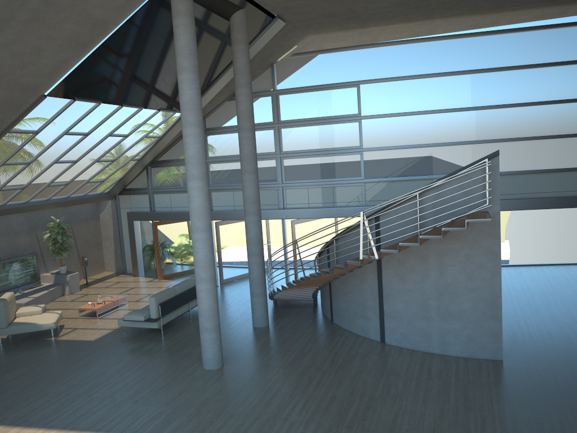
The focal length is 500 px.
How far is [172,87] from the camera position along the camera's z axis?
40.1 feet

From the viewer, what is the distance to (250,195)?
1097 centimetres

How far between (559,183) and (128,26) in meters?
11.3

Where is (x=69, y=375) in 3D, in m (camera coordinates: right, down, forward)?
(-4.08, 2.96, 9.28)

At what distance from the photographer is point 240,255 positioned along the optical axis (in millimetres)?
16126

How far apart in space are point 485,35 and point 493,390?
9.49 metres

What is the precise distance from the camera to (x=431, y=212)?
349 inches

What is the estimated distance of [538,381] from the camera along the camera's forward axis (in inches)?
308

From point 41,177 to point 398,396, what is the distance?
34.3ft

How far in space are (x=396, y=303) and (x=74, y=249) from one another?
40.4 ft

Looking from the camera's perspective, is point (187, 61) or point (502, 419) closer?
point (502, 419)

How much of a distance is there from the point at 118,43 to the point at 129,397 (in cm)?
628

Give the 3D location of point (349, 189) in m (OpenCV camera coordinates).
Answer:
(1.74, -0.79, 14.37)

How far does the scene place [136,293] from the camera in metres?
15.2

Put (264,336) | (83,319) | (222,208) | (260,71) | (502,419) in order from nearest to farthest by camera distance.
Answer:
(502,419) → (264,336) → (83,319) → (260,71) → (222,208)

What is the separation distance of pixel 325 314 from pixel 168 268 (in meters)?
7.18

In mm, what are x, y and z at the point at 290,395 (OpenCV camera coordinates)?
(31, 2836, 7922)

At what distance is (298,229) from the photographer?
48.1ft

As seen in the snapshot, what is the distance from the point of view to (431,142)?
13.7 m

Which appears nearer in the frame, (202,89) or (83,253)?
(202,89)

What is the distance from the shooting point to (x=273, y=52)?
13.8 m

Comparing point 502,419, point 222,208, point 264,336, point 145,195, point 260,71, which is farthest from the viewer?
point 145,195

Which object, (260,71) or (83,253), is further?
(83,253)
